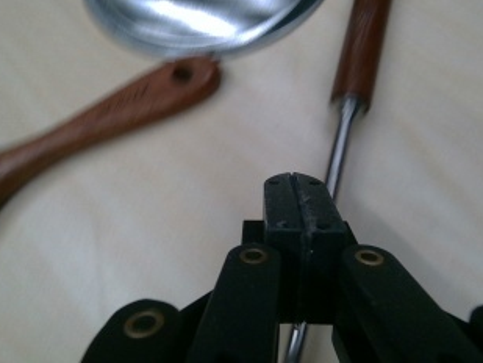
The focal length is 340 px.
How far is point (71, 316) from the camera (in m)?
0.136
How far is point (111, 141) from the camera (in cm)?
16.0
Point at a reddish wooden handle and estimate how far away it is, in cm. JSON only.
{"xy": [364, 35], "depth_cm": 15.6}
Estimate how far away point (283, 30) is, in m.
0.171
